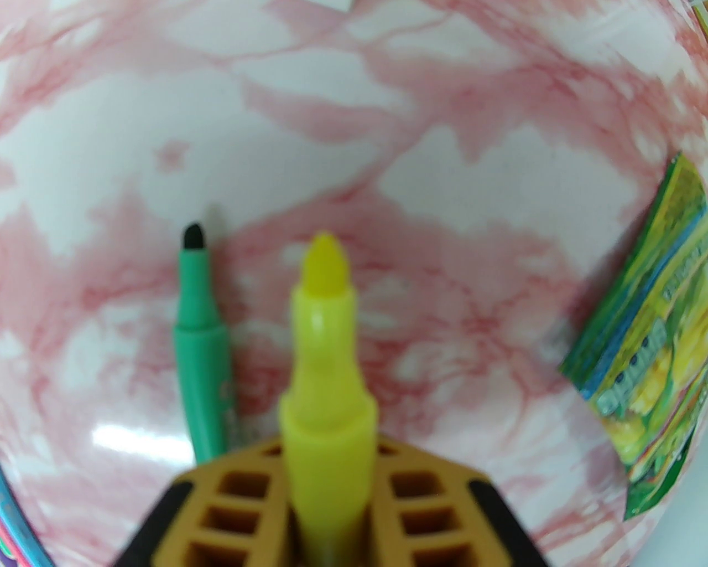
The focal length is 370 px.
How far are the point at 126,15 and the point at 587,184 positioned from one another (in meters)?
0.170

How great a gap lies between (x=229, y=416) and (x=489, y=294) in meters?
0.082

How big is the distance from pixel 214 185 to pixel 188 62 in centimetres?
4.0

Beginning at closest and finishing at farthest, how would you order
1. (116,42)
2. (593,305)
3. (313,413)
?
(313,413) → (116,42) → (593,305)

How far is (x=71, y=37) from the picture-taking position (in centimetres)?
8.2

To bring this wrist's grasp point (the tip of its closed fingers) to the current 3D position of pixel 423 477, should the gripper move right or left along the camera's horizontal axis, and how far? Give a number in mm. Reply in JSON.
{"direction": "right", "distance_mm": 18}

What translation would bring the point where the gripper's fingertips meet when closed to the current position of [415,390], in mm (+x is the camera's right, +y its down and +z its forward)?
(23, -12, 14)

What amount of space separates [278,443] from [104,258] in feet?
0.230

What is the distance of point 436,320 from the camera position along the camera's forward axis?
0.103 m

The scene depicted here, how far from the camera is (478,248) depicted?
102 millimetres

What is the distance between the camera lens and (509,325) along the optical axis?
105 millimetres

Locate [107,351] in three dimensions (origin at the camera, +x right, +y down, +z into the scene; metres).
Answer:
(-0.068, 0.025, 0.094)

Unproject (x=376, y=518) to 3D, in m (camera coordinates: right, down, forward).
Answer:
(0.008, 0.044, 0.053)

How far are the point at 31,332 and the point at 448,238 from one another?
13.8 centimetres

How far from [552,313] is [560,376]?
0.086 feet

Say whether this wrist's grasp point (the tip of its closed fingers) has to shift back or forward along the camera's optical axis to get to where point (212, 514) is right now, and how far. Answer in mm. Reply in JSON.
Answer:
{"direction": "back", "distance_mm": 34}

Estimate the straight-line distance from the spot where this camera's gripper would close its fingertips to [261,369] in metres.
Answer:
0.031

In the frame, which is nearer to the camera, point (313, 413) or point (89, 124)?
point (313, 413)

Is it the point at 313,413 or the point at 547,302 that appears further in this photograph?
the point at 547,302

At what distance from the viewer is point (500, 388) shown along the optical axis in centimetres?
10.7

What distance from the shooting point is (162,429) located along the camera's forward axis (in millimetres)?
98

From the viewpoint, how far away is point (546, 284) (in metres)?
0.106

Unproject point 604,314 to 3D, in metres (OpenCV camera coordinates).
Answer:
(0.094, 0.016, 0.099)

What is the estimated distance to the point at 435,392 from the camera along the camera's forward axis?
0.105 metres

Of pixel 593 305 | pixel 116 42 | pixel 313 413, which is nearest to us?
pixel 313 413

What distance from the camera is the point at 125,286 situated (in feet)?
0.305
